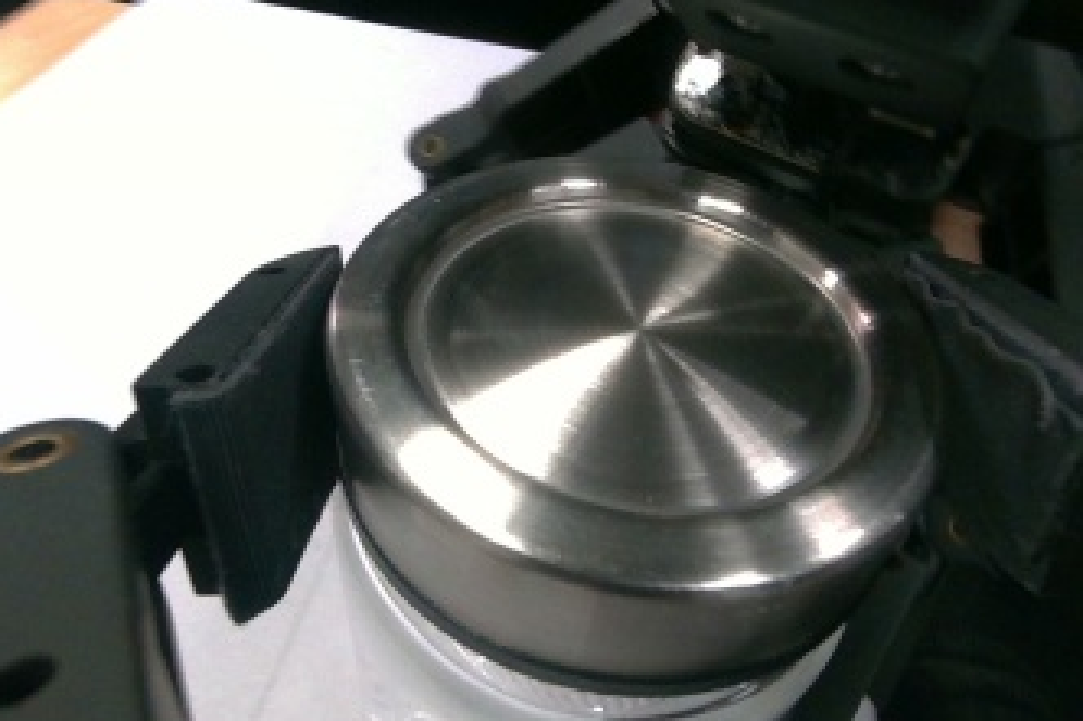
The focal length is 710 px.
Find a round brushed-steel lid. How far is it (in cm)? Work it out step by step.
Pixel: (634, 370)
Endpoints: (347, 420), (931, 420)
Size in pixels = 931 - 347 = 584 px
Real size: about 6.3 cm
Distance = focal length * real size / size in pixels = 710 * 6.3 / 584 = 7.7 cm
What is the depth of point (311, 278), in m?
0.09
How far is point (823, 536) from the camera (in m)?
0.07
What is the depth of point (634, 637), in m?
0.07
